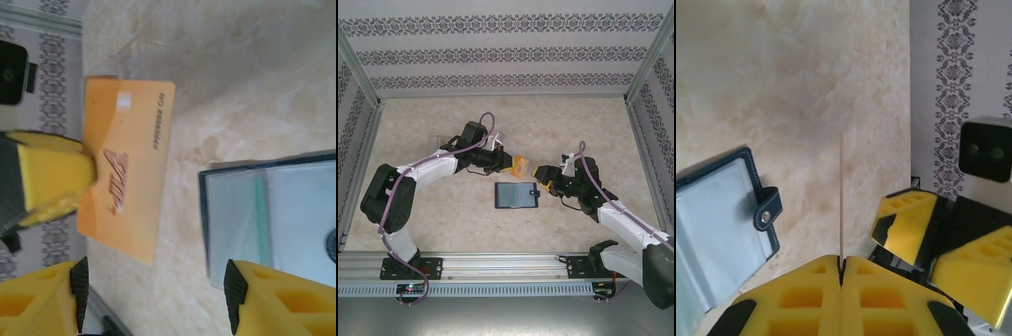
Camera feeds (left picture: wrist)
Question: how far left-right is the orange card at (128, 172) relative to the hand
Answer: left: 1.3 centimeters

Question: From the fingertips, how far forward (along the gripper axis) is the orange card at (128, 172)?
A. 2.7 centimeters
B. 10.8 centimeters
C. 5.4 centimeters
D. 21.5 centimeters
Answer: C

